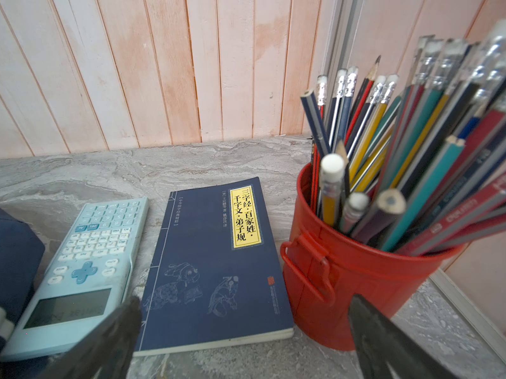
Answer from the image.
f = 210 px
Prompt: After a horizontal mirror of the image, is the red pencil cup at (349, 279) found to the left or right of the navy book at (217, 263)?
Response: Left

Prompt: Suppose one were moved onto the camera's line of sight to the other, both keeping their distances. Which of the navy book at (217, 263) or the red pencil cup at (349, 279) would be blocked?
Response: The navy book

Prompt: Suppose the image were accidentally flipped top-to-bottom. On which side of centre would the red pencil cup at (349, 279) then be, right or left?
Response: Right

